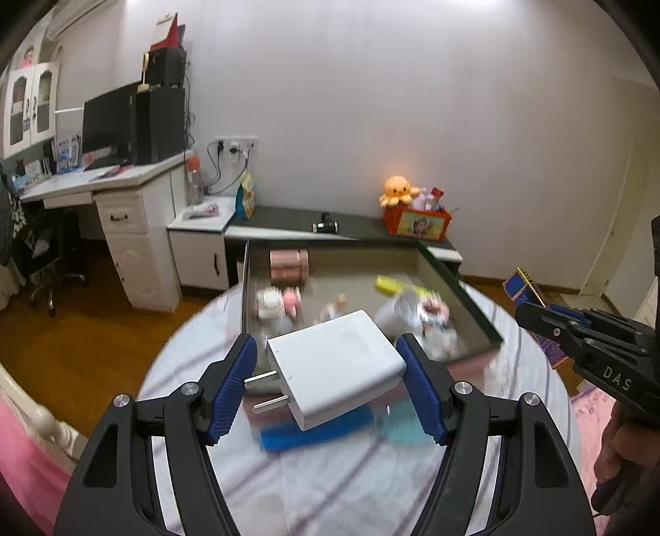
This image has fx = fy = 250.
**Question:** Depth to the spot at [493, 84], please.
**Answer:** Its depth is about 91.8 cm.

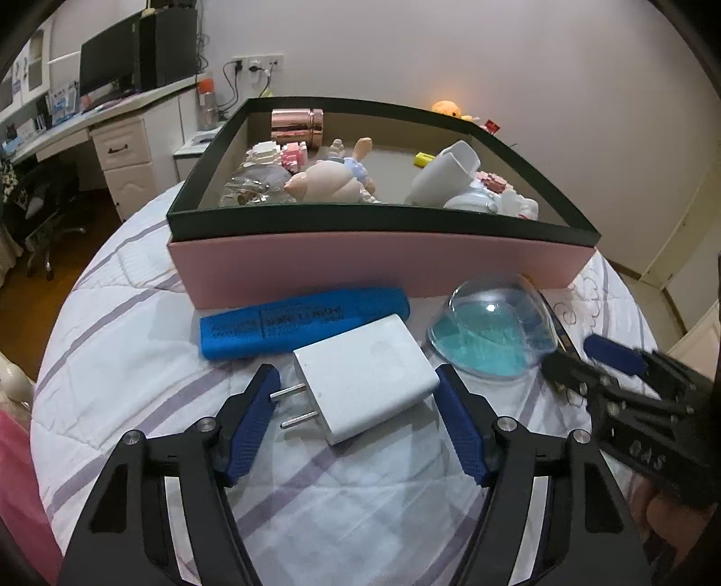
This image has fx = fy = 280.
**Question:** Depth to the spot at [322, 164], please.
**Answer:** Its depth is about 15.5 cm.

